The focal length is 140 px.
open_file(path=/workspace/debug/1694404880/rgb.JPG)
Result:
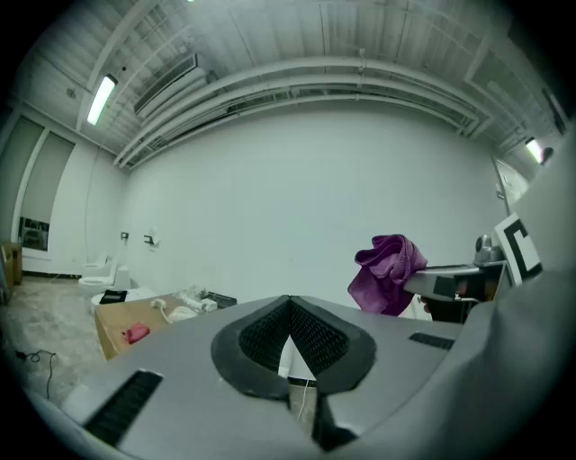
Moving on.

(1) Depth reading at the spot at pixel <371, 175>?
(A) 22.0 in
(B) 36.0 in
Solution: B
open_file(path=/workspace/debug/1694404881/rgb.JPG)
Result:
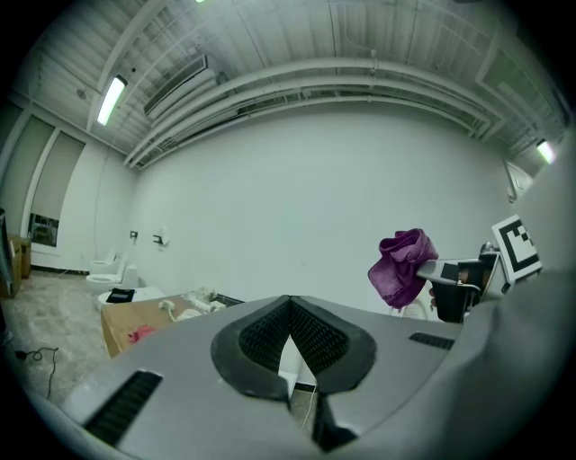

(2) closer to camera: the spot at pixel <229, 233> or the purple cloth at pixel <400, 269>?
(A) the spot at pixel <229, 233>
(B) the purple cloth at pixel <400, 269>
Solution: B
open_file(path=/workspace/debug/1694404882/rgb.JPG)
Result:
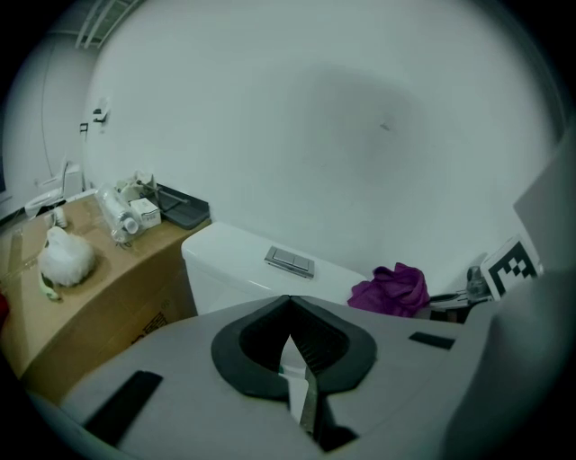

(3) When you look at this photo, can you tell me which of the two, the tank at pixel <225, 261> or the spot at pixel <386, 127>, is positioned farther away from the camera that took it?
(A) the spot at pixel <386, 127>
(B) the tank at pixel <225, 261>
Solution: A
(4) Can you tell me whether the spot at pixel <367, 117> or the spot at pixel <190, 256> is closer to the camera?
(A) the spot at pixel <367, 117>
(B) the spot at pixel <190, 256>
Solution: B
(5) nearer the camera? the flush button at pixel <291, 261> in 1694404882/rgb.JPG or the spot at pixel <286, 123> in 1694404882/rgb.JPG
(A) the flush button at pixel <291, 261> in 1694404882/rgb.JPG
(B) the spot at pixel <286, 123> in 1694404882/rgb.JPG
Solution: A
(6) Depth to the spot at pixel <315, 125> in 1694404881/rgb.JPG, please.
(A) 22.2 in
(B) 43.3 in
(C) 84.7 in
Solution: B
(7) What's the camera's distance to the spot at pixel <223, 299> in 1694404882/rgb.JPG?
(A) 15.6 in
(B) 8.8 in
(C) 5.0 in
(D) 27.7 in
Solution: B
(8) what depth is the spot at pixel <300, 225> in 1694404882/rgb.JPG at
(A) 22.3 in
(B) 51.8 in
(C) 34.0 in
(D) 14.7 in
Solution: D
